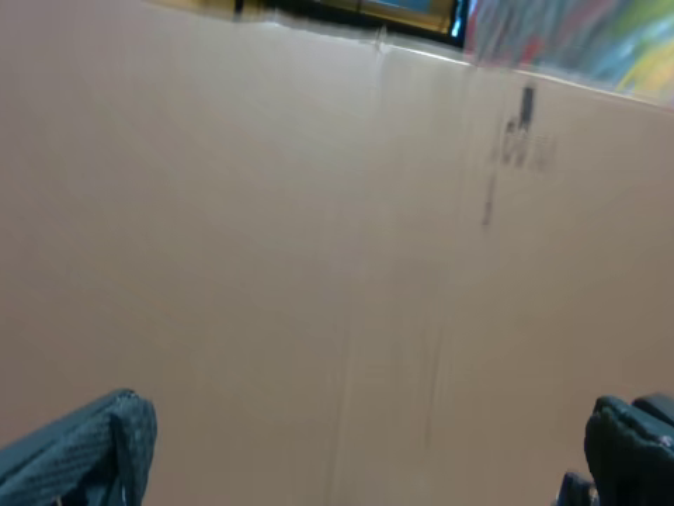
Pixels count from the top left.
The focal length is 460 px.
Can you tell how far the spot at pixel (431, 305) is from the camera (inches)? 26.9 in
I'd like to know the distance between the spot at pixel (426, 312) and the spot at pixel (392, 298). Use inches. 2.3 in
Where along the depth axis is the spot at pixel (327, 169), counting from the camera (inches)? 25.8 in
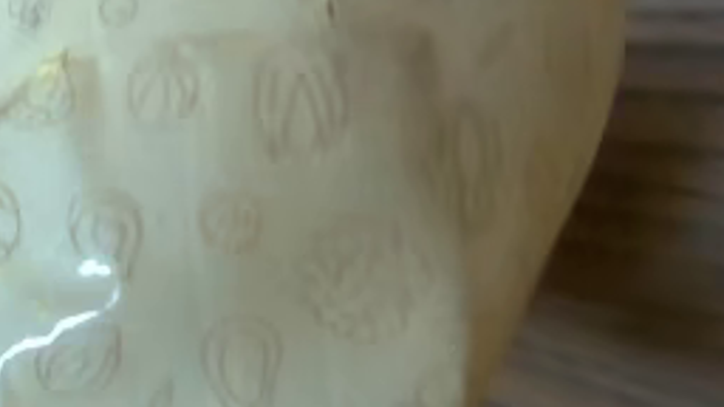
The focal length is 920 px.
Can you tell how far the spot at pixel (666, 394) is from the camera (inches)? 7.9 in
I'd like to know the distance between the spot at pixel (666, 394) and the spot at pixel (547, 357). Use inches. 0.9 in
Where along the depth axis is the spot at pixel (640, 267), counting from the camera (inches)? 7.9 in
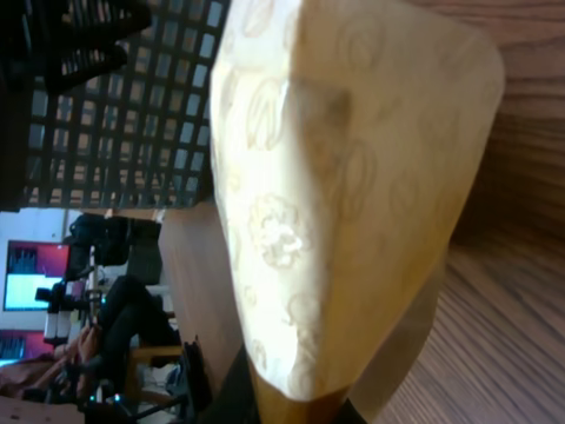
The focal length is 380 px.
Can you tell how far the spot at pixel (482, 287) is from the camera (inches)? 7.7 in
I'd like to know the distance between the spot at pixel (482, 287) and the spot at pixel (27, 317). Use inches. 125.1 in
Where along the depth axis is the spot at pixel (130, 315), counting from the camera (inches)? 74.4 in
